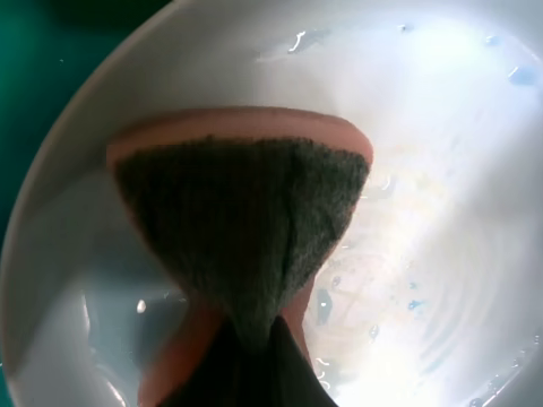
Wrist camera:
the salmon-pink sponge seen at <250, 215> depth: 7.8cm
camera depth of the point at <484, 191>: 11.6cm
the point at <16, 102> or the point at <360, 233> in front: The point at <16, 102>
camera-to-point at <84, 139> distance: 8.1cm
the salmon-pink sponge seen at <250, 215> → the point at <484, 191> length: 8.0cm
